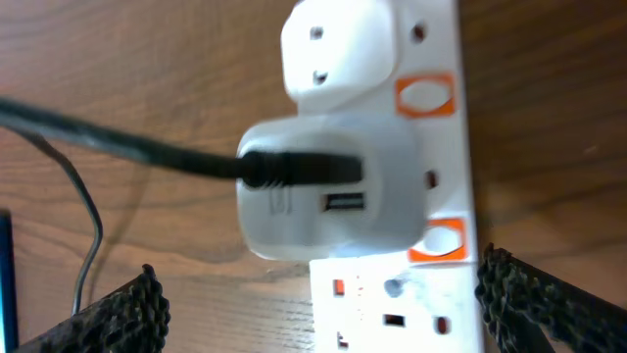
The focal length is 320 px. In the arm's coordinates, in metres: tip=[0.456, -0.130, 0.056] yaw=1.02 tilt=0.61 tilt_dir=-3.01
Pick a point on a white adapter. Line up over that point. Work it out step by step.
White adapter: pixel (308, 222)
Spot straight below the gripper: (348, 263)
Offset right in the picture: about -0.002 m
Offset up in the picture: about 0.020 m
Picture right, in the arm's axes = (cos(yaw), sin(yaw)) = (cos(1.02), sin(1.02)) = (0.523, 0.852)
Picture up, in the arm's axes = (-sin(yaw), cos(yaw)) = (-0.852, 0.523)
Move = offset right * picture right + offset up * picture up = -0.002 * (0.523, 0.852) + 0.020 * (-0.852, 0.523) = (-0.018, 0.009) m
Goal = tip + move = (0.456, -0.130) + (-0.018, 0.009) = (0.438, -0.121) m
Length of the move = sqrt((-0.018)^2 + 0.009^2) = 0.02012 m
Lined up already (within 0.02 m)? 0.02012 >= 0.02, so no
